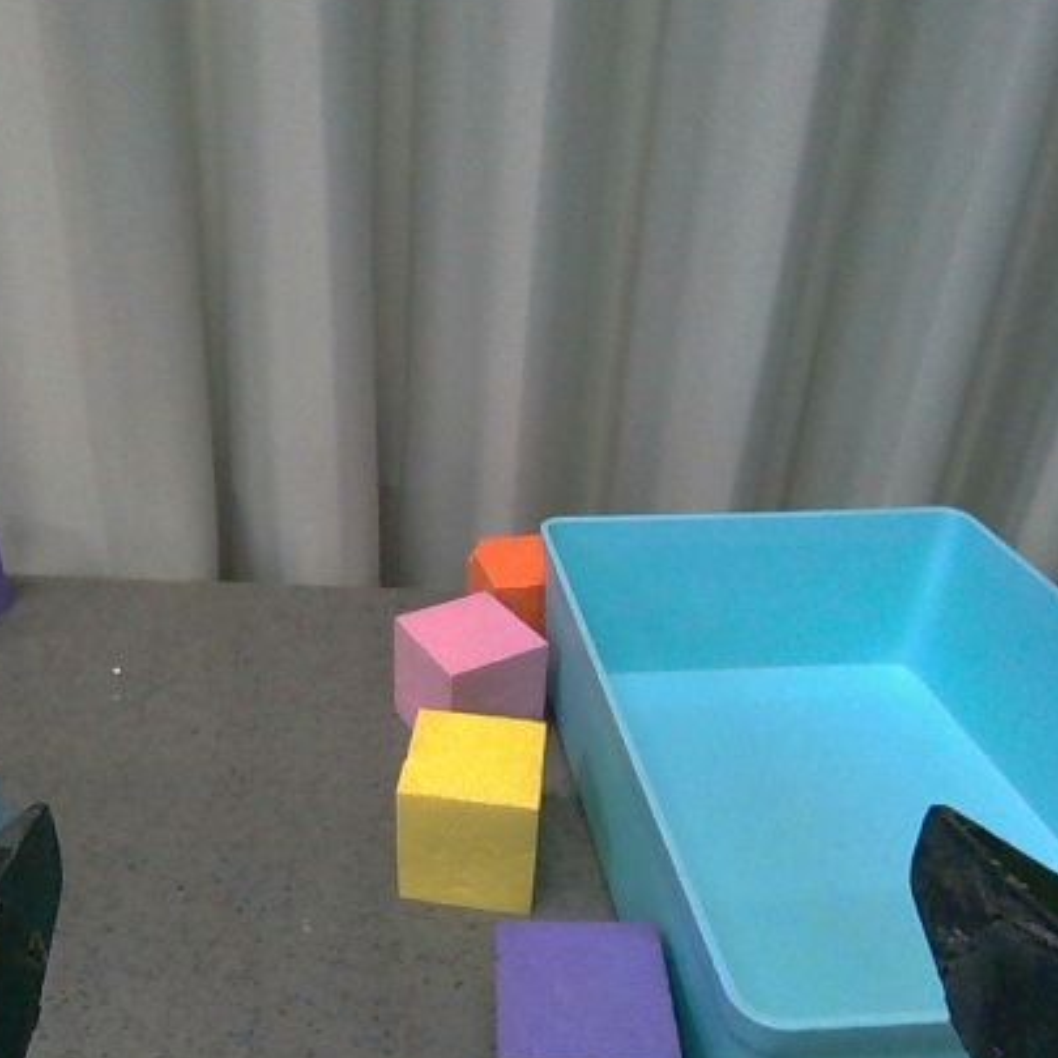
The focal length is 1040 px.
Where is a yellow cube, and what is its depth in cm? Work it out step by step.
Location: (468, 790)
Edge pixels: (459, 905), (476, 715)
Size in pixels = sqrt((476 - 459)^2 + (905 - 715)^2) = 191 px
Real size ≈ 8.4 cm
Depth = focal length * real size / size in pixels = 1040 * 8.4 / 191 = 45.7 cm
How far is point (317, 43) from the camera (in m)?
0.540
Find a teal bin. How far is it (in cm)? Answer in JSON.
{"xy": [782, 680], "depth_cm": 61.0}
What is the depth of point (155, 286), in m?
0.614
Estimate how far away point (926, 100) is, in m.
0.586
